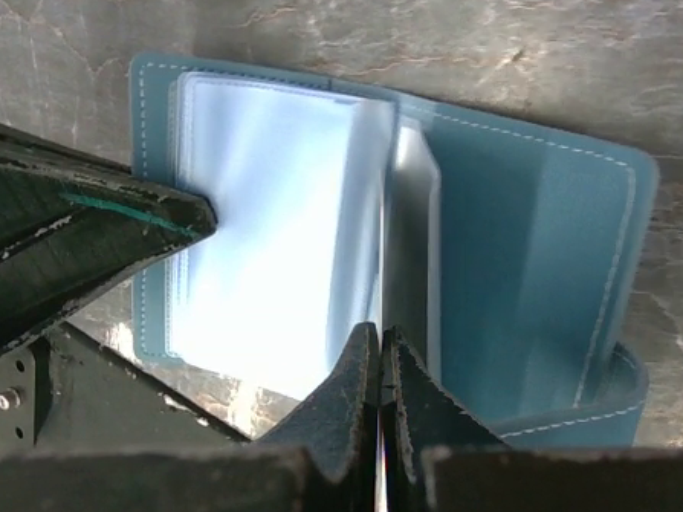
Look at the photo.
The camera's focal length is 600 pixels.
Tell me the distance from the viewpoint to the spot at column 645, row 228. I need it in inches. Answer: About 5.4 inches from the camera.
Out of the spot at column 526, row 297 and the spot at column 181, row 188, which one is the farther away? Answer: The spot at column 181, row 188, I'd say.
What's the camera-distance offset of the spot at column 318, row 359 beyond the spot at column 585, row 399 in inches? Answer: Around 1.7 inches, I think.
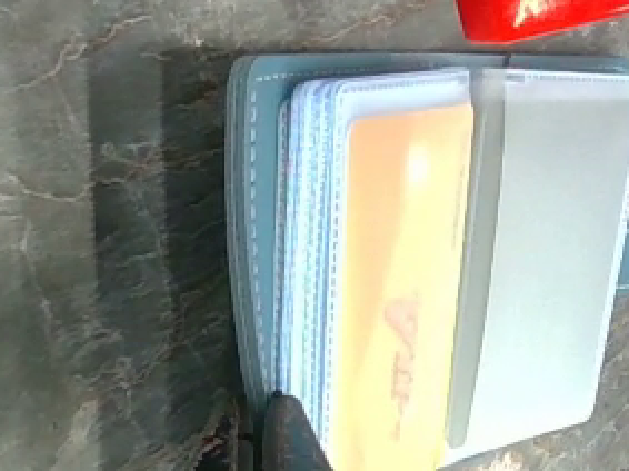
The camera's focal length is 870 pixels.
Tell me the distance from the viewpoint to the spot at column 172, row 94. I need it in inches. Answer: About 6.0 inches from the camera.
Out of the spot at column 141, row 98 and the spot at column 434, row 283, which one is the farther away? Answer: The spot at column 434, row 283, I'd say.
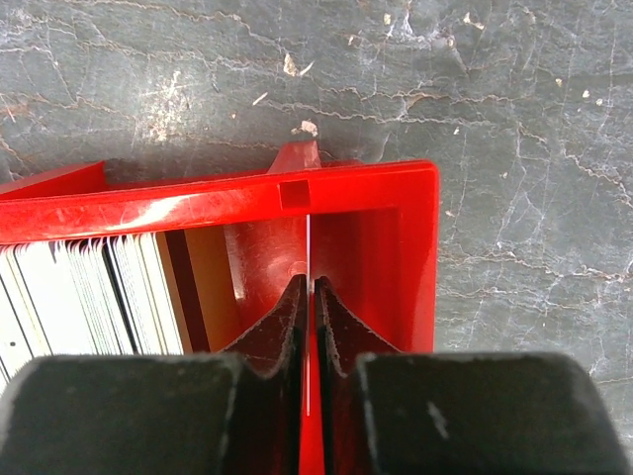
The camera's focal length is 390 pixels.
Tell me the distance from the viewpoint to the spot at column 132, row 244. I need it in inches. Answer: About 4.7 inches from the camera.
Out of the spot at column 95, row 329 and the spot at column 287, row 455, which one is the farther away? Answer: The spot at column 95, row 329, I'd say.
